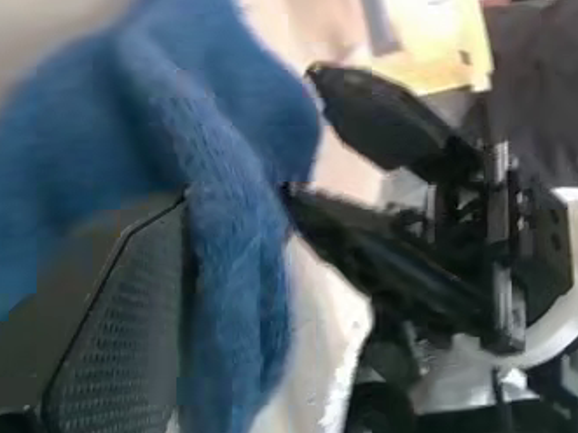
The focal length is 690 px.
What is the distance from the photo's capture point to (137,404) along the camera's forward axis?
0.079m

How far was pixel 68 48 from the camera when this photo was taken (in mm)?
146

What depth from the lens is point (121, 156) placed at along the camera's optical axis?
12.5 cm

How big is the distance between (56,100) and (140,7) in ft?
0.202

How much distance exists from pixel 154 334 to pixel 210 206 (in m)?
0.025

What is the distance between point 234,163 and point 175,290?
0.099 feet

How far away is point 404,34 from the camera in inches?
15.42

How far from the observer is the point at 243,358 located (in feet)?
0.365

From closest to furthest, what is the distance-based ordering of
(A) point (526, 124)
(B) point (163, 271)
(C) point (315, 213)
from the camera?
(B) point (163, 271) < (C) point (315, 213) < (A) point (526, 124)

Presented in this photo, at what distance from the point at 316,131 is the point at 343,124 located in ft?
0.065

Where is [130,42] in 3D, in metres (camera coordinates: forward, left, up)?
(0.142, 0.032, 0.035)

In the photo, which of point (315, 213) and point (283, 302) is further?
point (315, 213)

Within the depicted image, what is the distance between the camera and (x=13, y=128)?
0.405ft

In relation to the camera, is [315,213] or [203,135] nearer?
[203,135]

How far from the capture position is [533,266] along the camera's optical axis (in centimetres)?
20.9

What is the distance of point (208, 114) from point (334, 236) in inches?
3.16

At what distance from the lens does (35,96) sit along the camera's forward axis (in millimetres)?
129

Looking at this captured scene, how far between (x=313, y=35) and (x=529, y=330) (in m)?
0.250

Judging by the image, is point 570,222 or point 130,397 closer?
point 130,397

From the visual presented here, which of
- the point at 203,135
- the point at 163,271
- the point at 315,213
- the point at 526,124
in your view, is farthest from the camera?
the point at 526,124

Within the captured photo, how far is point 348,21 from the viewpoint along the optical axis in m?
0.549

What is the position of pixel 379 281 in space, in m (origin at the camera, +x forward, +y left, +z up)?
(0.200, -0.027, -0.019)

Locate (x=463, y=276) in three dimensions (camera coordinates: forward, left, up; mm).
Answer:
(212, -55, -19)
